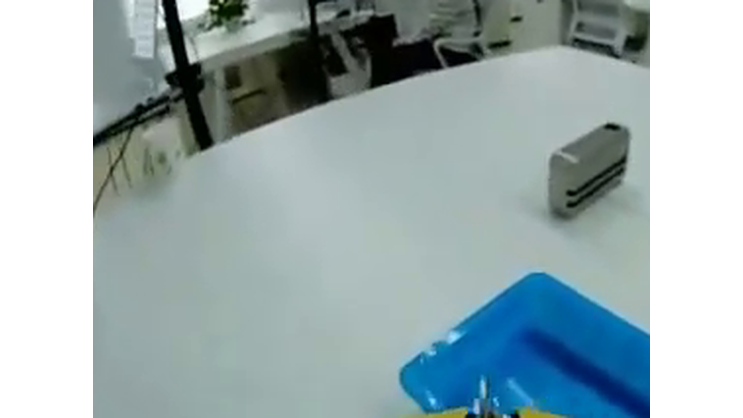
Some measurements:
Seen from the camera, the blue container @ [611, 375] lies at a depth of 217 millimeters.
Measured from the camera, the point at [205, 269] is 410 millimeters away.
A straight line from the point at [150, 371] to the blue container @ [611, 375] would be 361 millimeters long.
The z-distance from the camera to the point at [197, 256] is 433 millimeters.
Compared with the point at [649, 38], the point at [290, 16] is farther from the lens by 602 millimeters.
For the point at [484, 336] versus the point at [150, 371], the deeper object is the point at [150, 371].
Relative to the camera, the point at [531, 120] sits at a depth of 587 millimeters.
